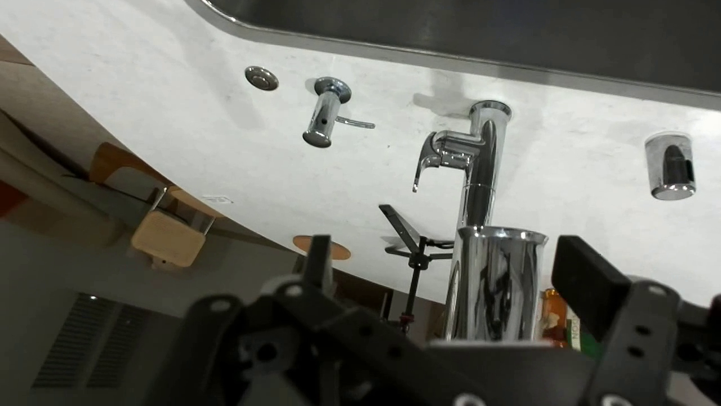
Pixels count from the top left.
the chrome cap max extent - 0.08 meters
the black tripod z distance from camera - 1.02 meters
depth of the chrome cap - 0.47 meters
estimated 3D distance, the chrome cap at x=671, y=167 to the black tripod at x=418, y=259 - 0.62 meters
